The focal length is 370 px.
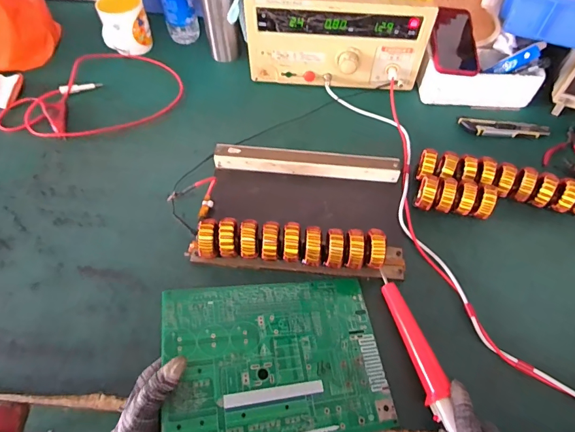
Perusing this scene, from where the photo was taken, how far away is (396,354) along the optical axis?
1.501 feet

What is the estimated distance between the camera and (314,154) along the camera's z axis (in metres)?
0.588

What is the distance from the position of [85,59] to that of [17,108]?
148 millimetres

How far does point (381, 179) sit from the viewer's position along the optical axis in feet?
1.957

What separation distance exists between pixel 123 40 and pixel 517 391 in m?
0.873

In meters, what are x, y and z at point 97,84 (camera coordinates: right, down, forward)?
(-0.362, -0.252, 0.734)

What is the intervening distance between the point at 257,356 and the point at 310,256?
0.135 meters

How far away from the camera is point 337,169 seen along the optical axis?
1.954ft

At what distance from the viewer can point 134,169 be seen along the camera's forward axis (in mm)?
624

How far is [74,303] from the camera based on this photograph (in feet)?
1.630

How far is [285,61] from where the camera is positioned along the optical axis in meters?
0.695

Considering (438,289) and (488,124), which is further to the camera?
(488,124)

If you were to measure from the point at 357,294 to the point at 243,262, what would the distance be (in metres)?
0.163

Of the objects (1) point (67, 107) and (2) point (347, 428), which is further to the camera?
(1) point (67, 107)

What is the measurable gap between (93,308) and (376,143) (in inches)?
19.57

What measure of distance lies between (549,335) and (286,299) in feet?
1.191

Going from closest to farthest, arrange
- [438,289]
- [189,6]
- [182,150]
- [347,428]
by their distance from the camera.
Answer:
[347,428] < [438,289] < [182,150] < [189,6]

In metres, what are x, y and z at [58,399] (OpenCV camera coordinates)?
(-0.260, 0.209, 0.438)

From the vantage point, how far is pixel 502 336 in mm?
491

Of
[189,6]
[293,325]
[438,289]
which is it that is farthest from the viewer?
[189,6]

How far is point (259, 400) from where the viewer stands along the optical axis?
401 mm

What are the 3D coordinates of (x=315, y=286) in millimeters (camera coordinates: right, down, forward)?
(39, 94, 498)

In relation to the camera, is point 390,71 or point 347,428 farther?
point 390,71
